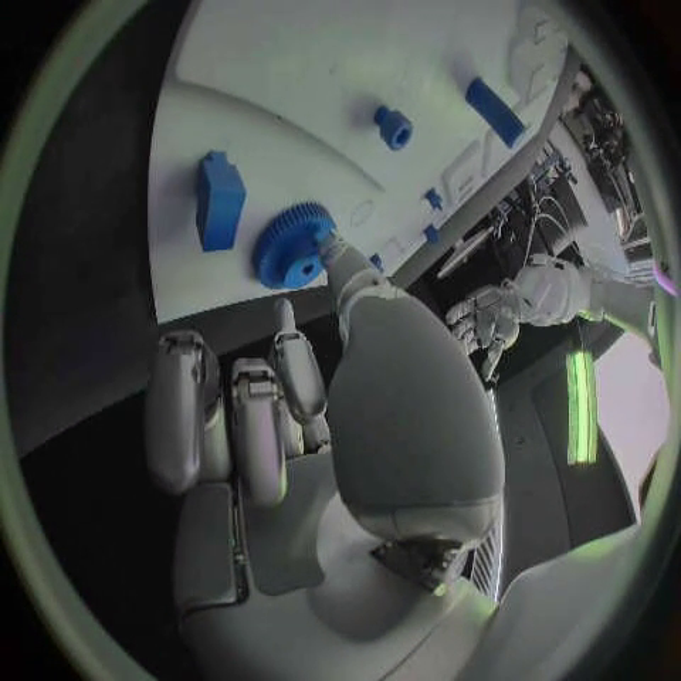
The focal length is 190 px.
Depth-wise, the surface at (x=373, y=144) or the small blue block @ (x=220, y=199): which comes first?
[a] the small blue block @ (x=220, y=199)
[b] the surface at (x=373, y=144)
[a] the small blue block @ (x=220, y=199)
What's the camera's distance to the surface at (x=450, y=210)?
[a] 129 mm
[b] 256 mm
[b] 256 mm
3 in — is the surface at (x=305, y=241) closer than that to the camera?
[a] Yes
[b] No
[b] No
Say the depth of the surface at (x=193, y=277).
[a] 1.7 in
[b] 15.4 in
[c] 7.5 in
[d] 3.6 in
[d] 3.6 in
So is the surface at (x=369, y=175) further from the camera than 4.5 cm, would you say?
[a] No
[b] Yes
[b] Yes
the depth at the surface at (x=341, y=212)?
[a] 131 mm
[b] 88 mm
[a] 131 mm
